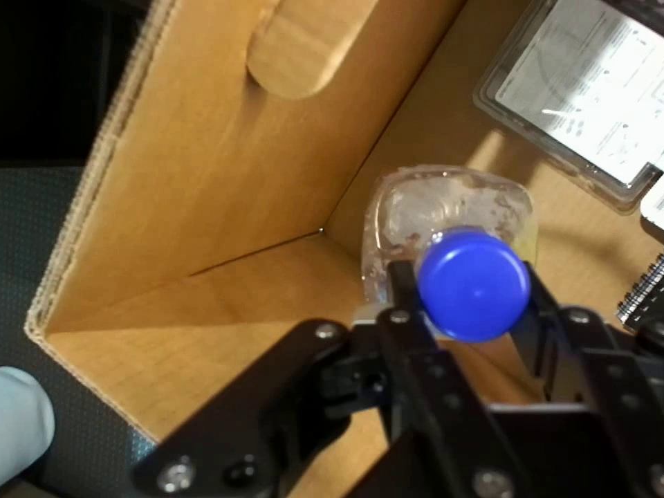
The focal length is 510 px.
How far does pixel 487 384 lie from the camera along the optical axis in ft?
1.074

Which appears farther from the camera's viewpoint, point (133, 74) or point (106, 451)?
point (106, 451)

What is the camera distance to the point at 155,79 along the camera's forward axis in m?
0.152

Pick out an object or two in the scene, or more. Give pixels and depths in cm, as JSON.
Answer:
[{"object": "label", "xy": [607, 89], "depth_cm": 30.2}]

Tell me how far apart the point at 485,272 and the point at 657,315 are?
0.793ft

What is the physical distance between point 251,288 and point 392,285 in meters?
0.131

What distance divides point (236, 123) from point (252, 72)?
0.92 inches

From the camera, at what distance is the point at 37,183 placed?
4.813 feet

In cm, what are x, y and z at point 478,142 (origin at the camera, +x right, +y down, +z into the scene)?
(10.2, -7.5, 34.7)

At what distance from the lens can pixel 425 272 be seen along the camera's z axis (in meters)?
0.140

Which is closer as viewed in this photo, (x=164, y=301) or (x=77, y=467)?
(x=164, y=301)

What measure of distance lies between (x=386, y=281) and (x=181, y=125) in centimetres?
8.7

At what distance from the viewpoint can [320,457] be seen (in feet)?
0.612

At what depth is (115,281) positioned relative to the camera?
0.197 meters

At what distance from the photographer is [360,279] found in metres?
0.354

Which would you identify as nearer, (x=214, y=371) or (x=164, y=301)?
(x=214, y=371)

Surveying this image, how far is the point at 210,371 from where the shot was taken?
198mm

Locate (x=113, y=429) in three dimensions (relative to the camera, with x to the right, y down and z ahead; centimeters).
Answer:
(-62.6, 51.9, 151.6)
